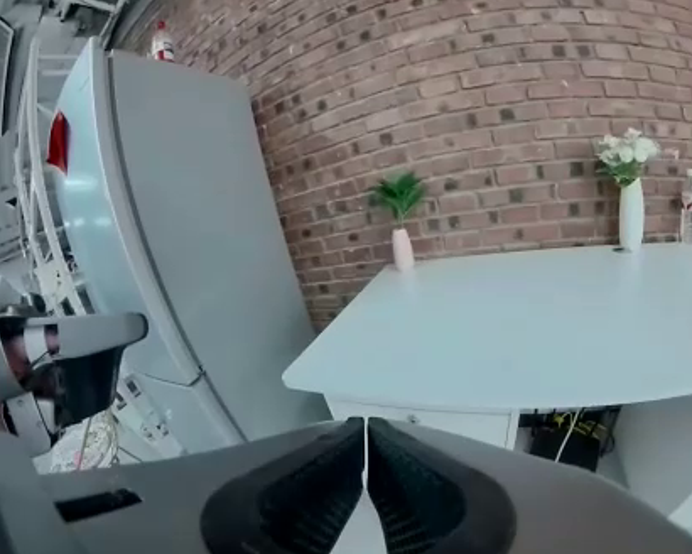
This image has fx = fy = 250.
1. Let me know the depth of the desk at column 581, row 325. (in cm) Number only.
30.2
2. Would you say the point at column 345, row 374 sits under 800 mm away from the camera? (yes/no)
Yes
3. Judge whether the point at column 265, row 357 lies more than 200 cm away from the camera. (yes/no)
No
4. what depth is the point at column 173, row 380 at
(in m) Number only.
0.567
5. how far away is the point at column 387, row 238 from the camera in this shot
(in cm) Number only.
85.8
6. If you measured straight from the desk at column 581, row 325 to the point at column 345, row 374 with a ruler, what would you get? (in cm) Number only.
38.2
